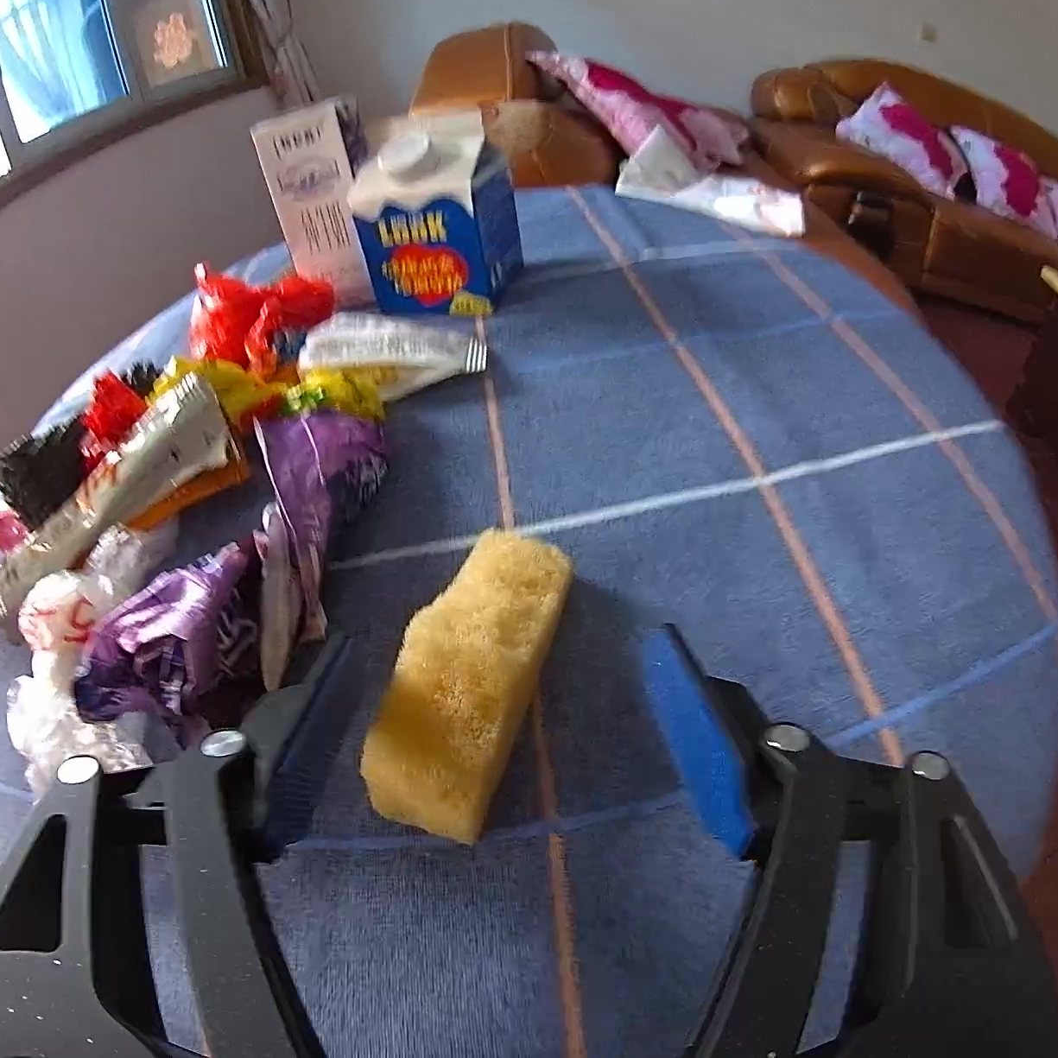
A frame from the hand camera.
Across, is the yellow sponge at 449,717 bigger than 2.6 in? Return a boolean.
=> False
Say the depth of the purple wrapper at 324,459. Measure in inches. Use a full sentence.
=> The estimated depth of the purple wrapper at 324,459 from the camera is 6.8 in.
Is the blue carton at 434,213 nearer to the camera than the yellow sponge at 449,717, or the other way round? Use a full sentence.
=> Of the yellow sponge at 449,717 and the blue carton at 434,213, the lower depth value goes to the yellow sponge.
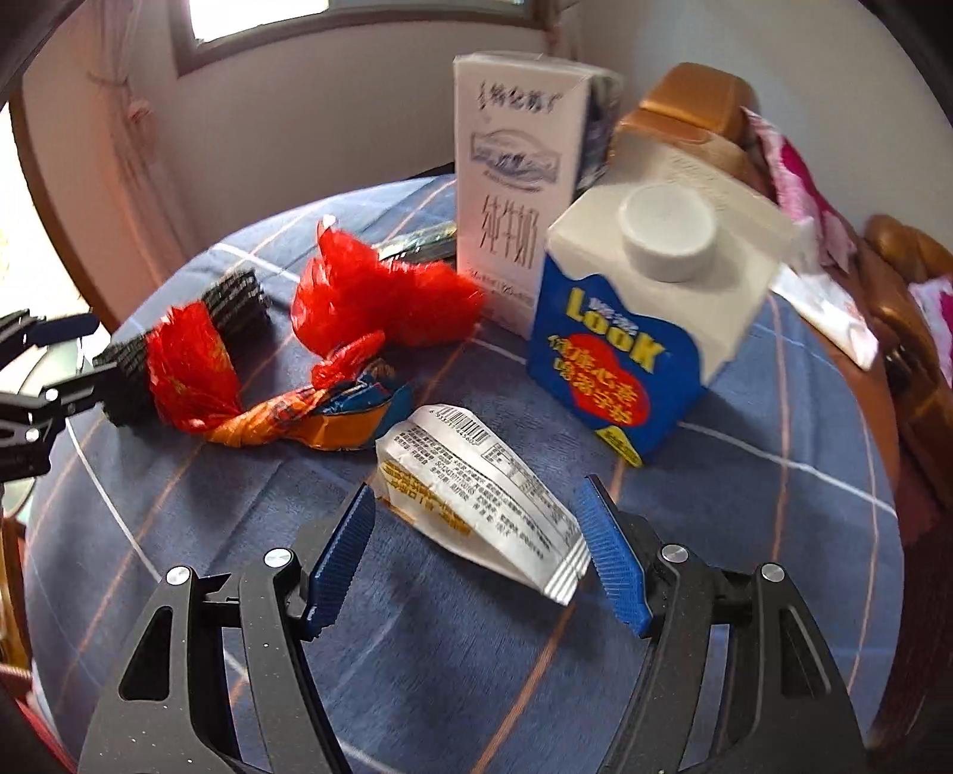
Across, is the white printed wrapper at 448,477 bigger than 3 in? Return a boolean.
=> False
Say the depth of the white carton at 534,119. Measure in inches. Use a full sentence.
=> The estimated depth of the white carton at 534,119 from the camera is 4.0 in.
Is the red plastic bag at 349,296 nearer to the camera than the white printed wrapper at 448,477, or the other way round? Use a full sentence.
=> Of the white printed wrapper at 448,477 and the red plastic bag at 349,296, the lower depth value goes to the white printed wrapper.
